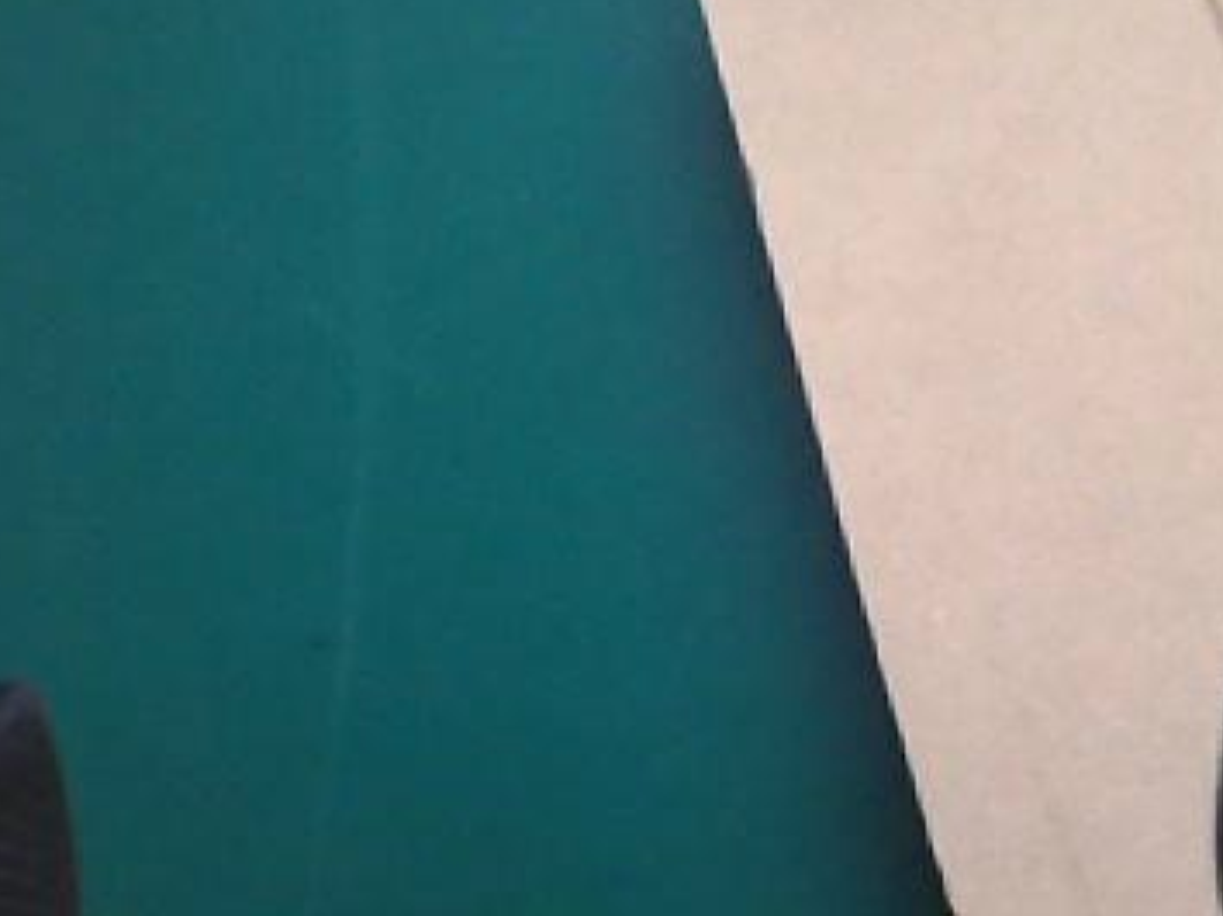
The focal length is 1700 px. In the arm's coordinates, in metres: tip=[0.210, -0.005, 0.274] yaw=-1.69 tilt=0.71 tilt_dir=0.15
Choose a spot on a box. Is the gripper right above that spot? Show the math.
Box: at (1190, 354)
Where the gripper would land: (896, 850)
Offset right in the image ≈ 0.062 m
Offset up in the image ≈ 0.088 m
Image right, in the arm's axes = (cos(yaw), sin(yaw)) = (cos(-1.69), sin(-1.69)) = (-0.119, -0.993)
Image up, in the arm's axes = (-sin(yaw), cos(yaw)) = (0.993, -0.119)
Move = offset right × image right + offset up × image up = 0.062 × (-0.119, -0.993) + 0.088 × (0.993, -0.119) = (0.080, -0.072) m
Target = tip + move = (0.210, -0.005) + (0.080, -0.072) = (0.290, -0.077) m
Length of the move = √(0.080² + (-0.072)²) = 0.108 m
Lined up (within 0.02 m)? 0.108 ≥ 0.02, so no
